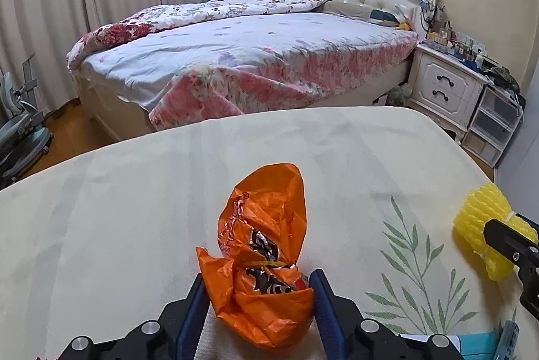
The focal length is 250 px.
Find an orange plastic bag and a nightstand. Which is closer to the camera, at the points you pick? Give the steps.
Orange plastic bag: pixel (261, 295), depth ≈ 10.1 cm
Nightstand: pixel (447, 90), depth ≈ 114.7 cm
Comparison: 10.1 < 114.7
Closer to the camera: orange plastic bag
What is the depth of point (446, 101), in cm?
120.1
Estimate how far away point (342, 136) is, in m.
0.233
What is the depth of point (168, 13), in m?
1.158
